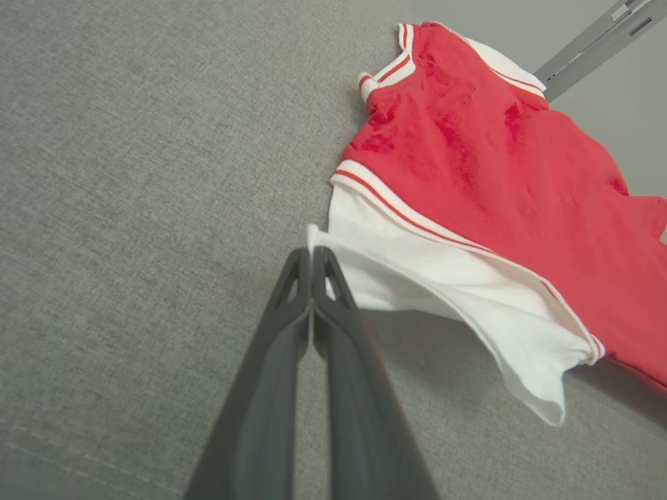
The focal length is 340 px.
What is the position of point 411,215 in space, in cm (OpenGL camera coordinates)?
(4.3, 2.0, -19.7)

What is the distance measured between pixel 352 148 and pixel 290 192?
5.3 cm

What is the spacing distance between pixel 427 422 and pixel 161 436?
0.392 feet

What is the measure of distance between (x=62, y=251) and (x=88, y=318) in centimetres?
2.8

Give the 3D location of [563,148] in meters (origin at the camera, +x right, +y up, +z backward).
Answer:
(0.203, 0.090, -0.315)

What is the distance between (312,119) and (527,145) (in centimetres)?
19.6

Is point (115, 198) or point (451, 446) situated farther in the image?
point (451, 446)

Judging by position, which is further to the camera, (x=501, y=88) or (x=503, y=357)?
(x=501, y=88)

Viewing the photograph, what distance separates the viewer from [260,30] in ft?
0.67

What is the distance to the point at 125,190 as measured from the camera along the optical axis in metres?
0.13

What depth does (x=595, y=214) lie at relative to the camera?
0.30 metres

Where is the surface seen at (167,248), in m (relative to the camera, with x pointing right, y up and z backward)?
(-0.069, 0.000, -0.134)

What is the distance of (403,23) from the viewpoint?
0.30 m

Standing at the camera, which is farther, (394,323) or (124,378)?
(394,323)

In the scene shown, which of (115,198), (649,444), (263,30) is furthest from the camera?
(649,444)

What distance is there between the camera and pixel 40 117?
0.407 feet

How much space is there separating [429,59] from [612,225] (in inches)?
8.22

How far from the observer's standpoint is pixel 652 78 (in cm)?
64.0

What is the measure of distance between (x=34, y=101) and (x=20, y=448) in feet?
0.44

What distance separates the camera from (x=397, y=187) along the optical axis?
20.3cm

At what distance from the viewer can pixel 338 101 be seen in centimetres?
21.3

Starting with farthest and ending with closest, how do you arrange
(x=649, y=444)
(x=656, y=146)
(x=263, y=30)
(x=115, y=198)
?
1. (x=656, y=146)
2. (x=649, y=444)
3. (x=263, y=30)
4. (x=115, y=198)

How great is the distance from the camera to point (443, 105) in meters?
0.26
